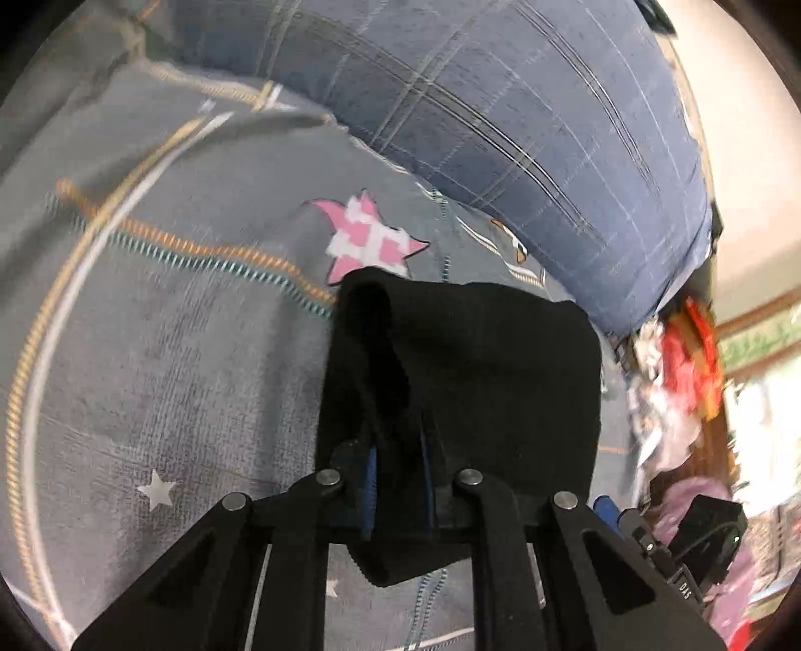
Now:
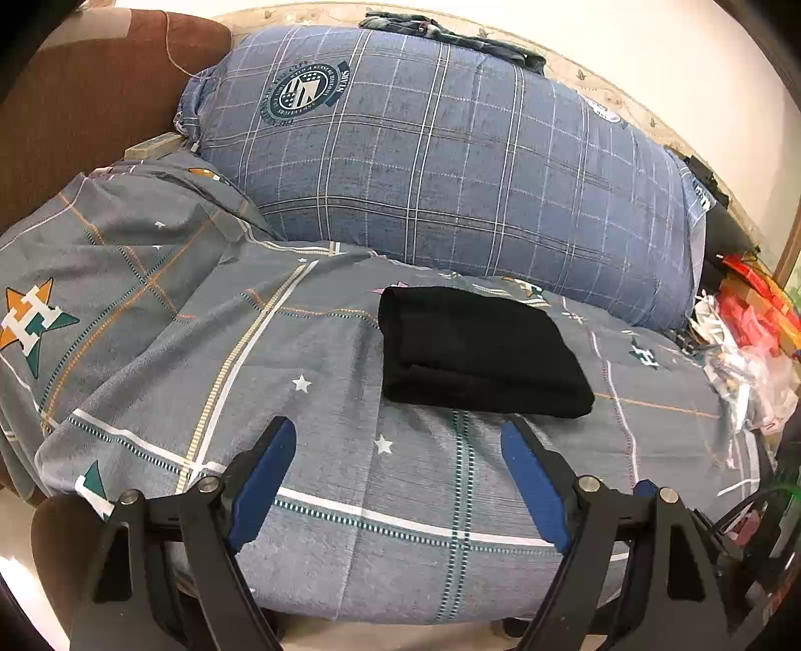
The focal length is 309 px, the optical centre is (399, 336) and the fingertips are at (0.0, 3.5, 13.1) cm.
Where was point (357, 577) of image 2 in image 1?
out of view
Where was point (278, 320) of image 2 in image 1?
[111, 263]
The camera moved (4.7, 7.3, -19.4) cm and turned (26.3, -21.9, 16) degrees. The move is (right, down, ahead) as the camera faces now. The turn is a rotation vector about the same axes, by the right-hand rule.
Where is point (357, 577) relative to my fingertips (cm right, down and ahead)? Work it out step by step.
Match in image 1: out of view, so can't triangulate
Depth by eye ≈ 16.9 cm
Right of the camera ≈ -3.0 cm
Down from the camera ≈ 17.2 cm
From the fingertips = (right, down, depth) - fingertips = (-3.0, 17.2, 16.9) - (0.0, 3.5, 13.1) = (-3.0, 13.7, 3.8) cm
Is that point where the fingertips would close? no
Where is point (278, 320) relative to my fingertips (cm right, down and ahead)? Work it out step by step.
Match in image 1: (111, 263)
Lens distortion: significant, but it mostly cancels in the depth
Corrected for the turn = (111, 263) rotated by (-26.3, 21.9, -16) degrees = (283, 461)
Disparity in y = 461 - 320 = 141 px
Pixels from centre = 461 - 336 = 125 px
Depth = (focal length × move down - pixels from centre × move ahead) / disparity = (309 × 7.3 - 125 × (-19.4)) / 141 = (2255.7 - (-2425)) / 141 = 4680.7 / 141 = 33.2 cm
Right of the camera ≈ -13.8 cm
Down from the camera ≈ -1.8 cm
From the fingertips = (right, down, depth) - fingertips = (-13.8, -1.8, 33.2) - (0.0, 3.5, 13.1) = (-13.8, -5.3, 20.1) cm
Is that point where the fingertips would close? no
